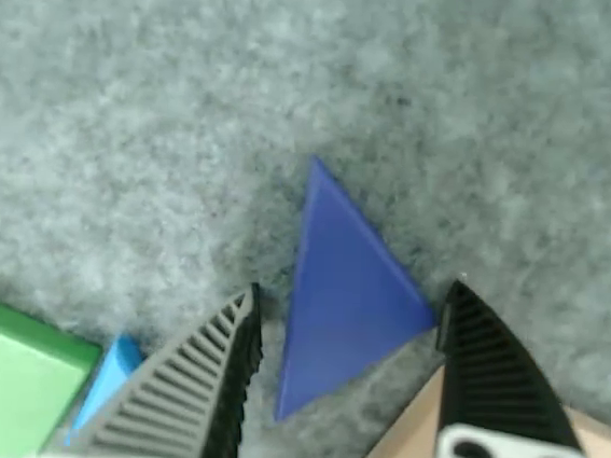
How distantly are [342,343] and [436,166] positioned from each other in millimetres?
47

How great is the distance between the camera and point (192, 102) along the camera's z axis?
0.326 ft

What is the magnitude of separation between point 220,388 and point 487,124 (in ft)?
0.250

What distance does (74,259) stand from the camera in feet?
0.360

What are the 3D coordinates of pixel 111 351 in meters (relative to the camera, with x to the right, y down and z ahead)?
(-0.044, 0.028, 0.111)

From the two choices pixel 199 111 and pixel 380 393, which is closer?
pixel 199 111

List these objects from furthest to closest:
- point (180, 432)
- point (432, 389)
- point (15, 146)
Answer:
point (432, 389) > point (15, 146) > point (180, 432)

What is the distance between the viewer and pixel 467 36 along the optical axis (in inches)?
3.87

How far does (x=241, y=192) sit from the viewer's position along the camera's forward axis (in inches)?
4.22

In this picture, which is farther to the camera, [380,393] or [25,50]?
[380,393]

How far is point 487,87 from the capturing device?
4.03 inches

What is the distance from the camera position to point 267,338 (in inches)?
4.76

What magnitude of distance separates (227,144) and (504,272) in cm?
7.2

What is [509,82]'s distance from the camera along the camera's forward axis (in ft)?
0.336

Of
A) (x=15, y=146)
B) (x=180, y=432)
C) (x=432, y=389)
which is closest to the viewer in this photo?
(x=180, y=432)

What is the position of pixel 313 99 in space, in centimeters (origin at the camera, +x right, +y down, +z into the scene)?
(0.2, -2.7, 10.1)

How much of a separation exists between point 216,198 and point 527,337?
0.286 ft

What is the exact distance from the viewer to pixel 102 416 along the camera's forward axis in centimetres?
8.1

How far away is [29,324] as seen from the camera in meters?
0.111

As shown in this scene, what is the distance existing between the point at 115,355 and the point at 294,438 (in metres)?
0.055

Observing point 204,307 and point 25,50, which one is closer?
point 25,50

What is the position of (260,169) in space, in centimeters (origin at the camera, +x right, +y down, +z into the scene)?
(-1.0, -1.3, 10.6)

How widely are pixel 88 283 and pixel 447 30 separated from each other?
3.72 inches
